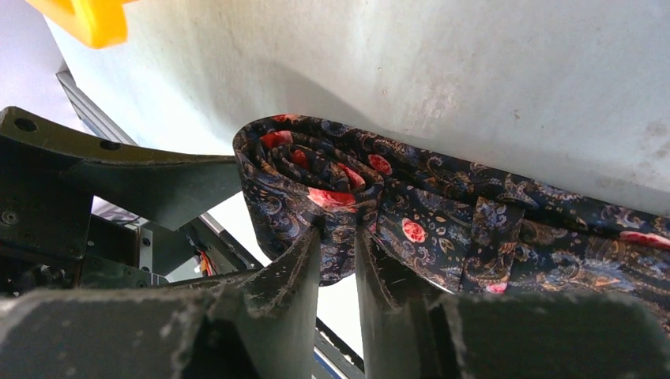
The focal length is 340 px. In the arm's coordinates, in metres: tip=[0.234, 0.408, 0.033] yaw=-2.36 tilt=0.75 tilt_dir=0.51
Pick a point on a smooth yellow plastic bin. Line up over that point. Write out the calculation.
Smooth yellow plastic bin: pixel (92, 19)
Where the gripper would land: (336, 230)
Gap right in the picture ≈ -0.070 m
Gap up in the picture ≈ 0.083 m
Picture right, in the arm's axes = (cos(yaw), sin(yaw)) = (cos(-2.36), sin(-2.36)) = (-0.710, -0.704)
Picture up, in the arm's axes = (-sin(yaw), cos(yaw)) = (0.704, -0.710)
Move = gap right × picture right + gap up × picture up = -0.070 × (-0.710, -0.704) + 0.083 × (0.704, -0.710) = (0.108, -0.010) m
Goal = tip + move = (0.234, 0.408) + (0.108, -0.010) = (0.342, 0.398) m
Length of the move = √(0.108² + (-0.010)²) = 0.108 m
Lined up to begin with (within 0.02 m)? 0.108 ≥ 0.02, so no
